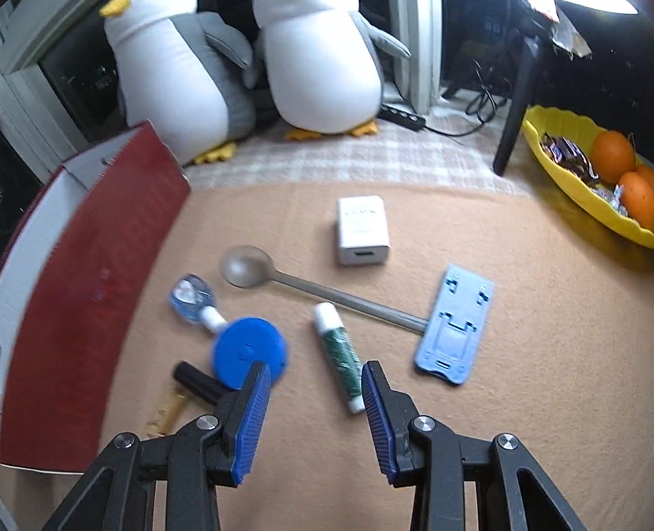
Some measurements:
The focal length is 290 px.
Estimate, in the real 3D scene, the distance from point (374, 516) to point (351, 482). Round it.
approx 1 inch

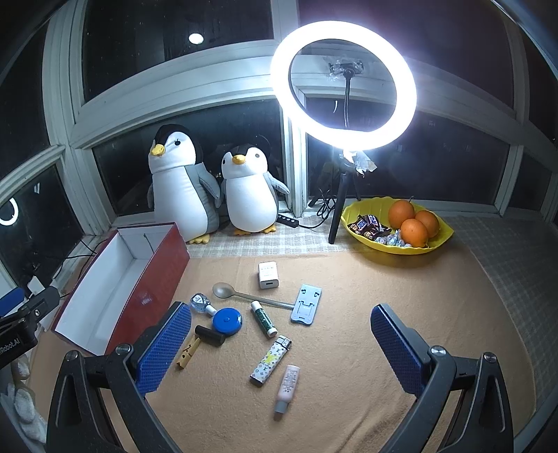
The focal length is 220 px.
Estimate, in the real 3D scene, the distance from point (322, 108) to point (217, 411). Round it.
approx 25 inches

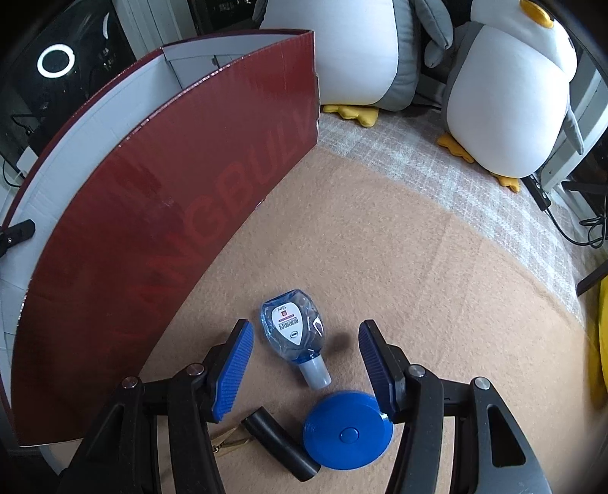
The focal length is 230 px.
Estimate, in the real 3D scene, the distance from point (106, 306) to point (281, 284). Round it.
approx 4 inches

